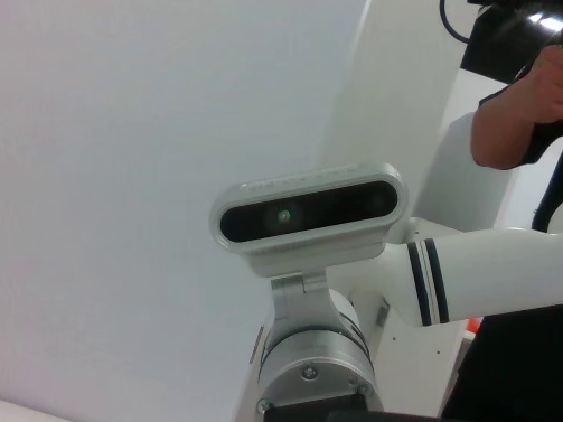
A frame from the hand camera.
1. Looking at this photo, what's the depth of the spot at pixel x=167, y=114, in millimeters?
741 millimeters
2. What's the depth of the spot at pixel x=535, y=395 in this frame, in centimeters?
86.2 centimeters
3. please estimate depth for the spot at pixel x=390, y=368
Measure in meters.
1.761 meters
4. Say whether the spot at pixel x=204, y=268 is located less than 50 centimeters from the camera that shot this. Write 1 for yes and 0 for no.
0
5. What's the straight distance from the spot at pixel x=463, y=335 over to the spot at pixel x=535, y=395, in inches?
34.4 inches
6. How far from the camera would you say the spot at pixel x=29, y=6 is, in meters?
0.749 meters
